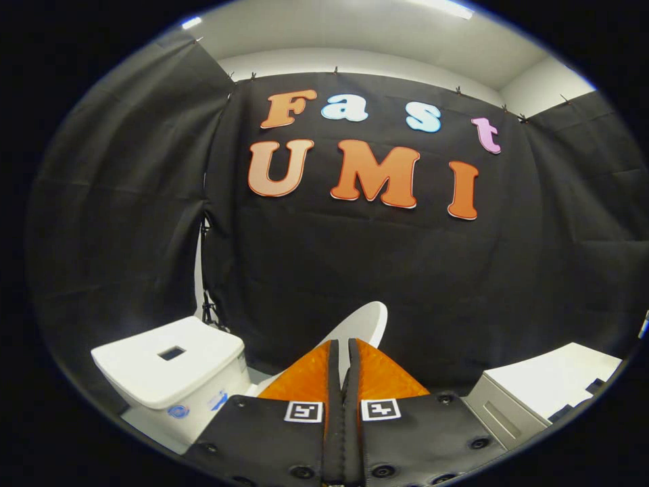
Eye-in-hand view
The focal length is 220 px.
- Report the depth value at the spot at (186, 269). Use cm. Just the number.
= 103.8
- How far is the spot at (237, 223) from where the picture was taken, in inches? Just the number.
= 43.0
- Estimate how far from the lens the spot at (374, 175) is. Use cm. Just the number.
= 90.5
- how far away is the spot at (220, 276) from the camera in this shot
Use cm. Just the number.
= 120.4
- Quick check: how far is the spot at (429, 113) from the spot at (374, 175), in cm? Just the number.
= 56.0
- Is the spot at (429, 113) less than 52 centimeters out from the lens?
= no
